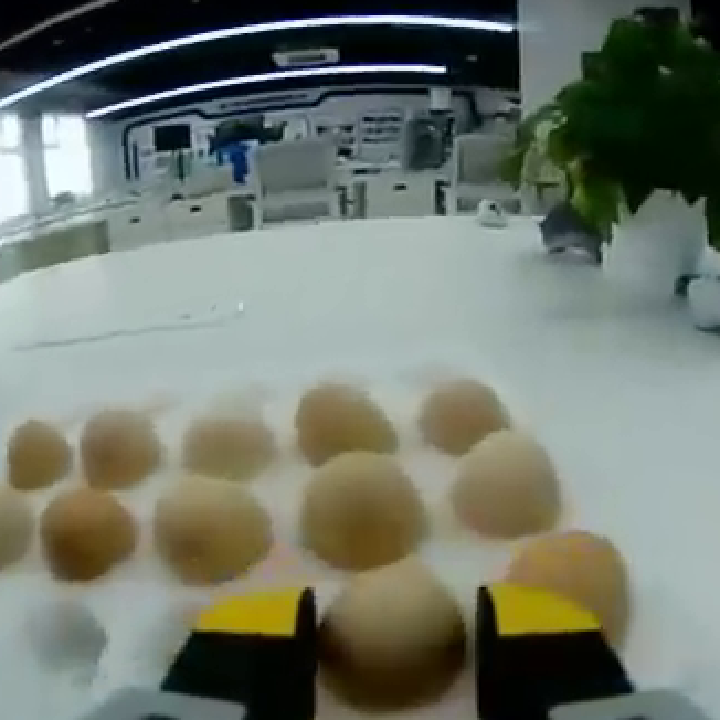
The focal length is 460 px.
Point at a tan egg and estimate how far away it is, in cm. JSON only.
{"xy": [363, 511], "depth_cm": 14.2}
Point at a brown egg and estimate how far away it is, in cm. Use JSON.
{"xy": [89, 528], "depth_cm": 12.9}
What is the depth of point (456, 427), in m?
0.191
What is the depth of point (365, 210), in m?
2.590
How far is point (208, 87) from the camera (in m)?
5.129
